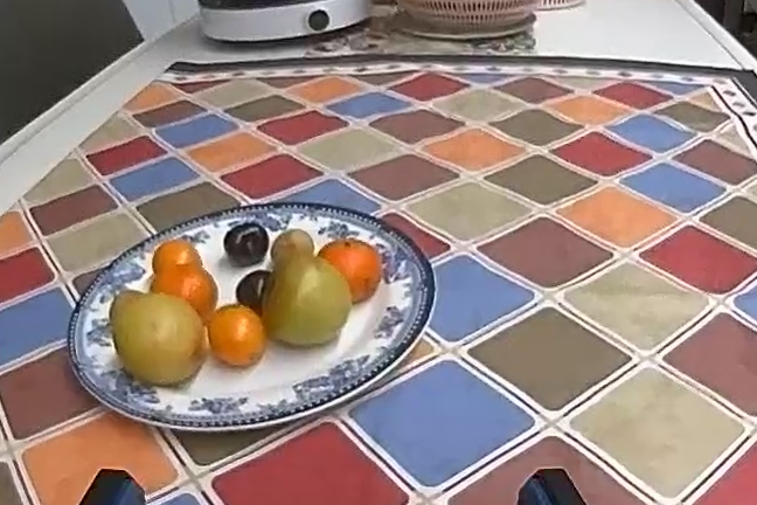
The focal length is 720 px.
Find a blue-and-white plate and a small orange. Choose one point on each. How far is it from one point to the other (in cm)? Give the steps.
Blue-and-white plate: pixel (297, 381), depth ≈ 36.9 cm
Small orange: pixel (238, 333), depth ≈ 37.7 cm
Difference in the image plane ≈ 3.9 cm
Depth difference = 37.7 − 36.9 = 0.8 cm
Distance = √(difference in the image plane² + depth difference²) = √(3.9² + 0.8²) = 4.0 cm
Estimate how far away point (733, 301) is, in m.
0.393
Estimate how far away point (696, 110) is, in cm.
64.4
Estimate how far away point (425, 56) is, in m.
0.828
